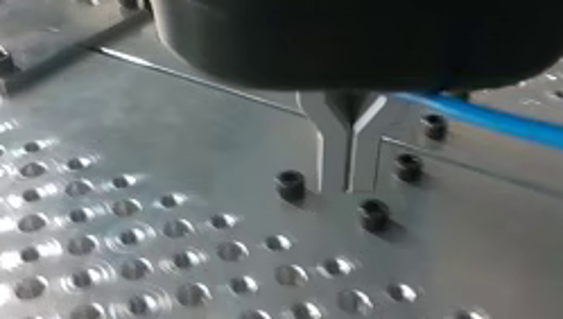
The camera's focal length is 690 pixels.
Operator: Okay, the spot at (435, 204) versus the spot at (93, 39): which one's closer to the camera?
Robot: spot at (435, 204)
Operator: What is the depth value of the spot at (66, 195) (centimetres)?
Robot: 22.9
Operator: Please identify which of the spot at (118, 308) and the spot at (16, 59) is nearest the camera.
Robot: spot at (118, 308)
Operator: If you measured straight from the spot at (512, 100) to the spot at (93, 39) with a ruler, what would you get (centimetres)?
Robot: 18.7
Operator: does the spot at (512, 100) sit closer to the lens than the spot at (46, 268) does
Return a boolean.
Robot: False
Operator: Taking depth into account, what's the distance between the spot at (16, 59) and the spot at (435, 204) (centimetres)?
Robot: 18.5
